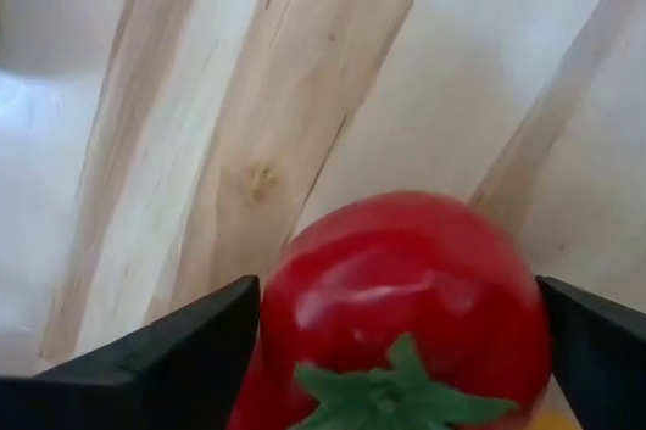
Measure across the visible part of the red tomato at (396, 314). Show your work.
Physical size ≈ 6.5 cm
Endpoints: (261, 314), (545, 314)
Apparent size = 545 - 261 = 284 px
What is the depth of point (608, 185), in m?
0.114
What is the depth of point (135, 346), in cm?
6.6
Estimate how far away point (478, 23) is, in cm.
10.9
